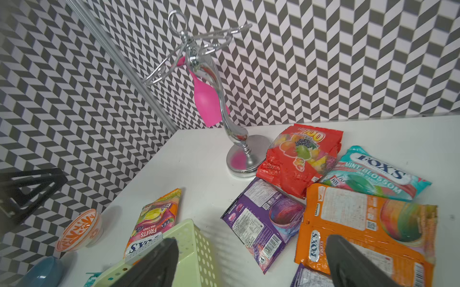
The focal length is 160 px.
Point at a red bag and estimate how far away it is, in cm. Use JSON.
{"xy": [302, 151], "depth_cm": 36.2}
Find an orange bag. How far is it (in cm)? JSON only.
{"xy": [388, 227], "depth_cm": 23.6}
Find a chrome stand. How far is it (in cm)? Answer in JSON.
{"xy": [246, 153], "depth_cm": 46.5}
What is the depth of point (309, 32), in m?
0.350
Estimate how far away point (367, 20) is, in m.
0.303
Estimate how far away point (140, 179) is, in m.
0.604
